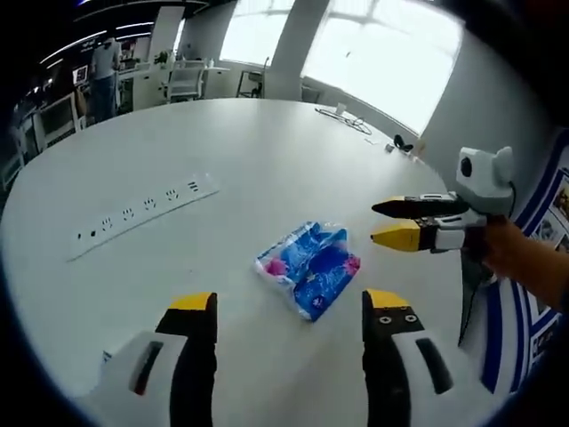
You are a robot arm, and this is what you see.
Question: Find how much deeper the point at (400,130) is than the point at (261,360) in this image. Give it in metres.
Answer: roughly 1.508 m

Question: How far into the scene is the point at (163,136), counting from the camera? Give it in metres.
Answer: roughly 0.382 m

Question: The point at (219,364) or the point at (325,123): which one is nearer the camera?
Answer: the point at (219,364)

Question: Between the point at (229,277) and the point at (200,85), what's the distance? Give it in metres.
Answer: roughly 2.810 m

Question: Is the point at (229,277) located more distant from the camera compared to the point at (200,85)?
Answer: no

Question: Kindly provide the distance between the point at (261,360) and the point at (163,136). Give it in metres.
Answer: roughly 0.522 m

